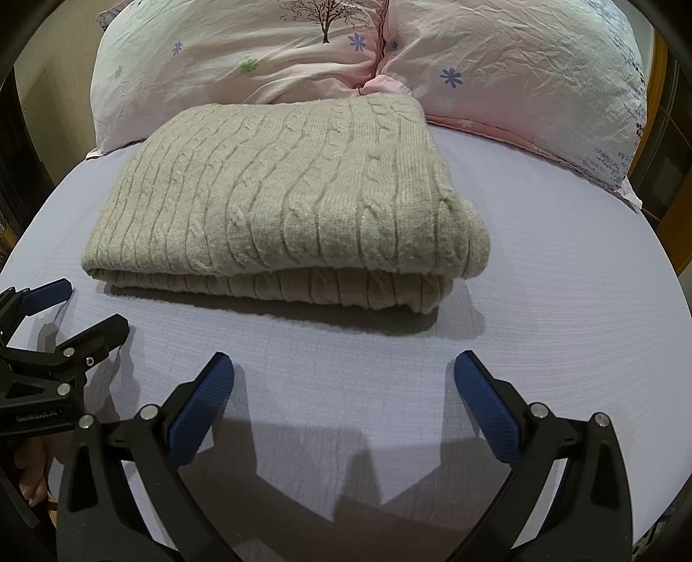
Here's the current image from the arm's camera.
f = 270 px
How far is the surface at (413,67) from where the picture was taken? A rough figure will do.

Approx. 22 centimeters.

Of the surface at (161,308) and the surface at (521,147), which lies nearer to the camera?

The surface at (161,308).

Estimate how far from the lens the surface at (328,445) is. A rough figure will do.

Approx. 9 centimeters.

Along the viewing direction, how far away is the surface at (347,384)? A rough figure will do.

Approx. 11 centimeters.

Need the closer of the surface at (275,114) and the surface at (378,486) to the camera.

The surface at (378,486).

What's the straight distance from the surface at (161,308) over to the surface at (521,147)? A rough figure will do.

Approx. 41 centimeters.

